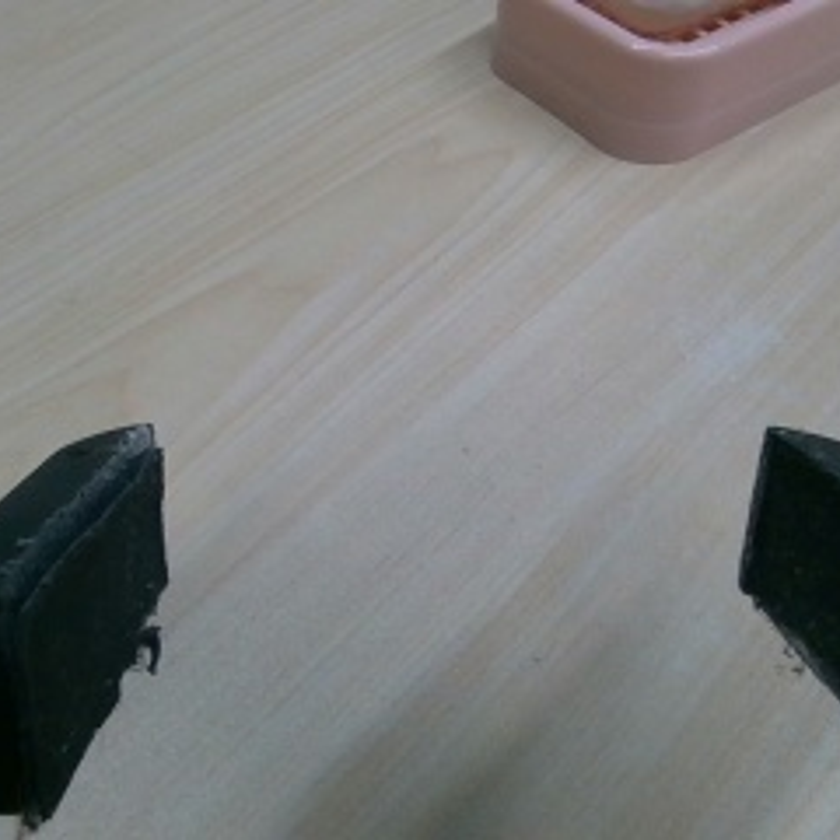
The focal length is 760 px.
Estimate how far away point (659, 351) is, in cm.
19.0
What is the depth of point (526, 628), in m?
0.154
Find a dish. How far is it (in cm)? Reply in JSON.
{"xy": [701, 71], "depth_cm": 21.4}
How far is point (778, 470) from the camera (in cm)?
9.2
